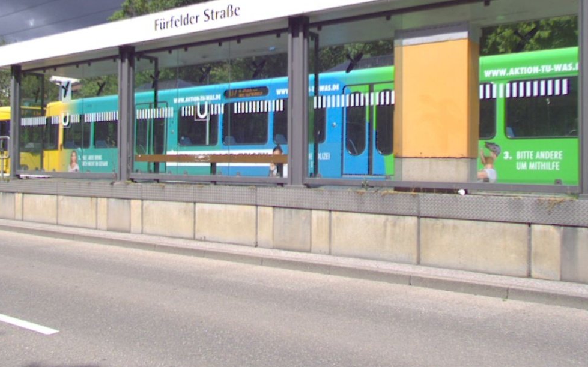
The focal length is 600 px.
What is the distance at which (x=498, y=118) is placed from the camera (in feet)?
22.4

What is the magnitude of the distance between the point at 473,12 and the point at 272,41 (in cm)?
323

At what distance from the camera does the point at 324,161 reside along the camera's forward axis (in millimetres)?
14289

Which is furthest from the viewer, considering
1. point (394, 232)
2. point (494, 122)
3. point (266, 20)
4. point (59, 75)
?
point (59, 75)

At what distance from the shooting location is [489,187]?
272 inches

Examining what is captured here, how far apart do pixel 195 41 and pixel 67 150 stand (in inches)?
463

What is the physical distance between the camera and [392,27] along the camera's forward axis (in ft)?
29.7

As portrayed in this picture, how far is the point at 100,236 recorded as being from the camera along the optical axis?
9.61 metres

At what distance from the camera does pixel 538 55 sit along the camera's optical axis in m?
11.7

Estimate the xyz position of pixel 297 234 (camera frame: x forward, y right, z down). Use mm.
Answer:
(8186, 34, 671)

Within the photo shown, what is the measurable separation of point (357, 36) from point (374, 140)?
13.9 ft

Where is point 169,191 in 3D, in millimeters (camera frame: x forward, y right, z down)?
(9437, -1996, 129)

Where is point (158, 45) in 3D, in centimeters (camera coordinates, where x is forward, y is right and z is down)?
(1011, -236, -233)

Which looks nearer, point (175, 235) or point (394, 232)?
point (394, 232)

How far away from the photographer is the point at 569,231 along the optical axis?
6397 mm

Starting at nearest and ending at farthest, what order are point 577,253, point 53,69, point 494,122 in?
point 577,253 < point 494,122 < point 53,69

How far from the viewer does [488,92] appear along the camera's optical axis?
684 centimetres

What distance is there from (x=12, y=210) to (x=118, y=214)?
11.0 ft

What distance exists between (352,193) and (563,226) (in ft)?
7.78

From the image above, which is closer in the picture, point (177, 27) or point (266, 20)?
point (266, 20)

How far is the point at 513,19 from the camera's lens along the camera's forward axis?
8.58 meters

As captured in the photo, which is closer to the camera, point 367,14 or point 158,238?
point 367,14

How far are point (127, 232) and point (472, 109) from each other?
597cm
